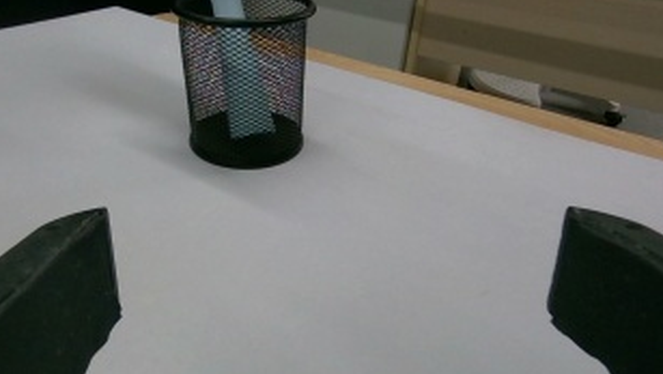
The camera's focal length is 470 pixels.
Calculate the distance from the spot at pixel (395, 104) to the cup seen at (248, 78). Answer in cm.
18.1 cm
Would you say the spot at pixel (395, 104) or the spot at pixel (235, 282) is farther from the camera?
the spot at pixel (395, 104)
Estimate how far from the lens the cup seen at (248, 78) is. Answer in cm.
28.2 cm
Where along the depth axis is the spot at pixel (474, 286), counting from the camera, in cm?
24.0 cm
how far is it the spot at pixel (474, 286) to the spot at pixel (573, 372)
Answer in cm.
5.5 cm
distance camera the spot at pixel (145, 190)
Answer in cm.
28.2 cm
